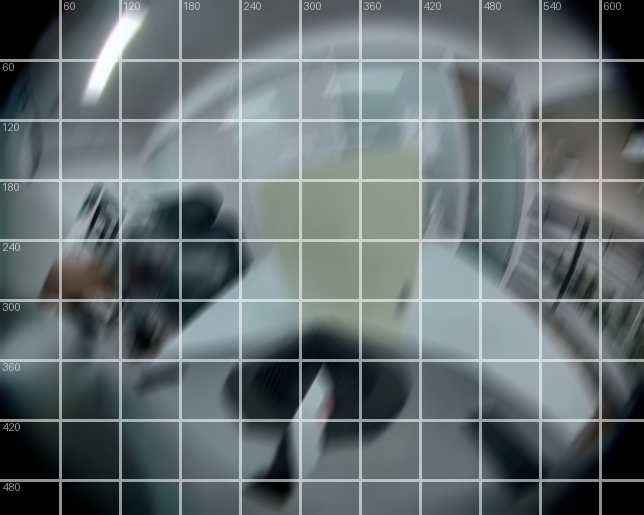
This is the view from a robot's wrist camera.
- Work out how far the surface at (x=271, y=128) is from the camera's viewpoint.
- approximately 44.3 inches
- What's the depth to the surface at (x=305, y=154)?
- approximately 46.5 inches
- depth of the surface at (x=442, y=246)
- approximately 24.8 inches
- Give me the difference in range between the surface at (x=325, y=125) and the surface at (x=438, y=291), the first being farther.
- approximately 26.7 inches
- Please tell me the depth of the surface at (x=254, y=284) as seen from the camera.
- approximately 20.9 inches
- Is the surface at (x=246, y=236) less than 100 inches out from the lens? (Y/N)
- Y
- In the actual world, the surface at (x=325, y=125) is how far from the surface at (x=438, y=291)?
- approximately 55.4 inches
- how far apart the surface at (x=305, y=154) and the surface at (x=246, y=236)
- approximately 42.7 inches
